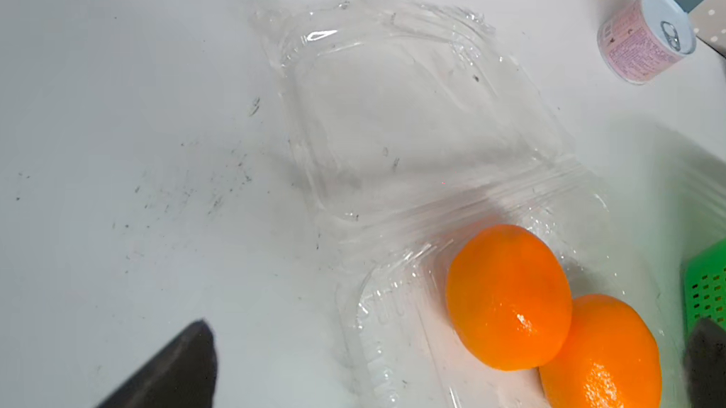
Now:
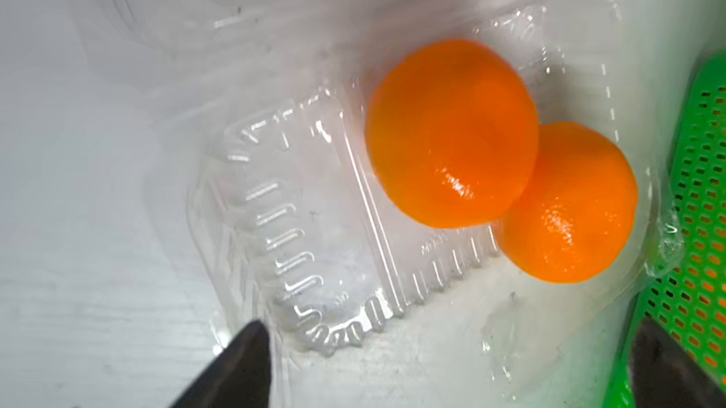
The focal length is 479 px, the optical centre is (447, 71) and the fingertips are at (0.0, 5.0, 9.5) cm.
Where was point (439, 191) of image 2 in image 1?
[504, 323]
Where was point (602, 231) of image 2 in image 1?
[639, 377]
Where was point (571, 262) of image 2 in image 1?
out of view
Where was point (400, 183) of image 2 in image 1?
[478, 321]
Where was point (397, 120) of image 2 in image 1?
[469, 270]
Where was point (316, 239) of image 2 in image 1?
[408, 407]
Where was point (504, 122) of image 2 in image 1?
[545, 273]
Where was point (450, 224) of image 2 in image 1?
[514, 366]
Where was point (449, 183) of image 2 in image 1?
[511, 313]
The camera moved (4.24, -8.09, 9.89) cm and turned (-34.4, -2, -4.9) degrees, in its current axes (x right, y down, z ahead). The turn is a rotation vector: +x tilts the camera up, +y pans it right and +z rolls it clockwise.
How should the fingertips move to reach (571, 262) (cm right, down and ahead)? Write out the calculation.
Match in image 1: out of view, so can't triangulate
Depth ≈ 22.1 cm
Right of the camera ≈ 5.7 cm
Down from the camera ≈ 8.3 cm
From the fingertips = (right, down, depth) - fingertips = (5.7, 8.3, 22.1) - (0.0, 5.0, 9.5) = (5.7, 3.3, 12.6) cm
Would the fingertips close on that exact spot? no
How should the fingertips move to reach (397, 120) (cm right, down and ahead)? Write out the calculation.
Match in image 1: (469, 270)
Lens distortion: small, but non-square pixels can throw off triangulation
Depth ≈ 18.1 cm
Right of the camera ≈ -1.9 cm
Down from the camera ≈ 1.7 cm
From the fingertips = (right, down, depth) - fingertips = (-1.9, 1.7, 18.1) - (0.0, 5.0, 9.5) = (-1.9, -3.3, 8.6) cm
Would the fingertips close on that exact spot? no
